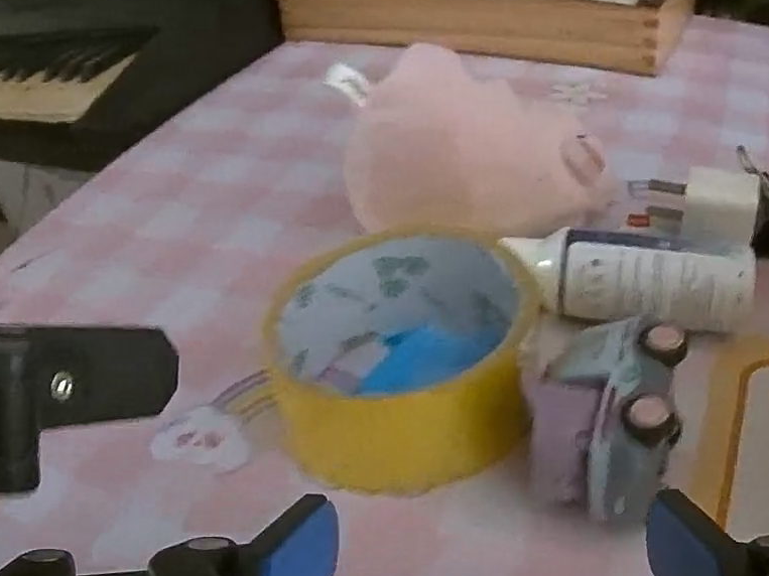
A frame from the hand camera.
Verify: width of the tape roll > 170 millimeters? Reply YES or NO. NO
What's the depth of the tape roll in this frame? Report lengths in millimeters. 265
